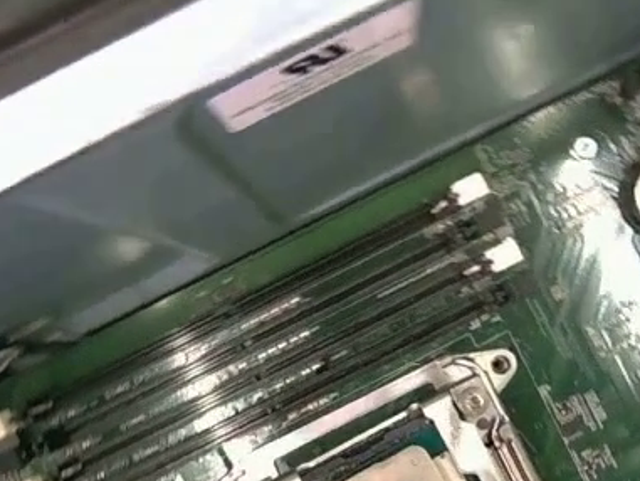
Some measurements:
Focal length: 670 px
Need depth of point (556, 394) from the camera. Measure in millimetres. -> 193mm.
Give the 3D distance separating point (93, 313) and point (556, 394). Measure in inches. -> 5.4in.
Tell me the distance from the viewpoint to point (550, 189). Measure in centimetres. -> 19.9cm.
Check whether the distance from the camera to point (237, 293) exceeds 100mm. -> Yes.
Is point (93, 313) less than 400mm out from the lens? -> Yes.
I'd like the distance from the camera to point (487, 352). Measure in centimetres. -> 19.4cm.
